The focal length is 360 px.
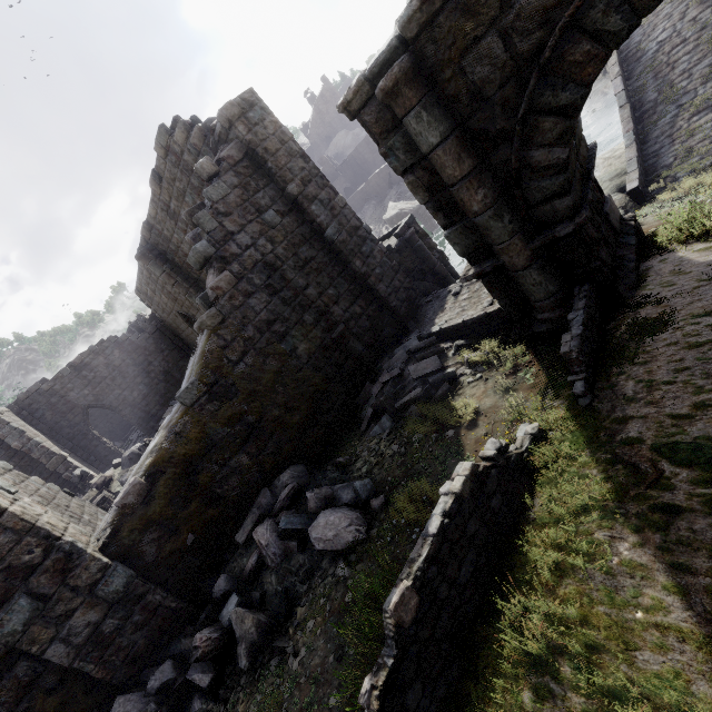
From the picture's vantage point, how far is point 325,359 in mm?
9336

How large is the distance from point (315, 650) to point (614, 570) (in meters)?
3.79

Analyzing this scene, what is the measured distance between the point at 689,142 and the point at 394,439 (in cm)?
1317

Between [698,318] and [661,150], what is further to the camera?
[661,150]

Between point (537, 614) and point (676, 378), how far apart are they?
124 inches

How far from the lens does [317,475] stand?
25.3ft

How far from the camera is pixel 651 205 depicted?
9.99 meters

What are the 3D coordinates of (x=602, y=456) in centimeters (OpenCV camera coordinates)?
(276, 113, 398)

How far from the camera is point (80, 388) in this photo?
72.2 feet

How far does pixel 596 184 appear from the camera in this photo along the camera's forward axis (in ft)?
23.4

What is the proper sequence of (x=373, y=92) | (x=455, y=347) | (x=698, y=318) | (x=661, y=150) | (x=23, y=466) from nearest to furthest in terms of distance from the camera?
(x=698, y=318)
(x=373, y=92)
(x=455, y=347)
(x=661, y=150)
(x=23, y=466)

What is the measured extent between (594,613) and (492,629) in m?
0.89

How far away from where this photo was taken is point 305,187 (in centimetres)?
945

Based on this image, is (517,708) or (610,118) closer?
(517,708)

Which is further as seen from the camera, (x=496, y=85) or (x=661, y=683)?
(x=496, y=85)

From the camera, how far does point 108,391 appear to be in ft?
74.7

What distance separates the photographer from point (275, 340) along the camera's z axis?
8.61 metres

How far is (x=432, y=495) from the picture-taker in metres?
5.36

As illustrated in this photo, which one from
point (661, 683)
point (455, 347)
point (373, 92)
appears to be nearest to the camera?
point (661, 683)

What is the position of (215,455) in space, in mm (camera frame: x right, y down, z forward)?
(-2948, 2086, 7457)

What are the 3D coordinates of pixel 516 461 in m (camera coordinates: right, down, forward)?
(2.03, 1.33, 4.49)

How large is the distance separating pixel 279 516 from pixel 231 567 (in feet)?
4.31

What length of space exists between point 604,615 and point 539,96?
5882 mm
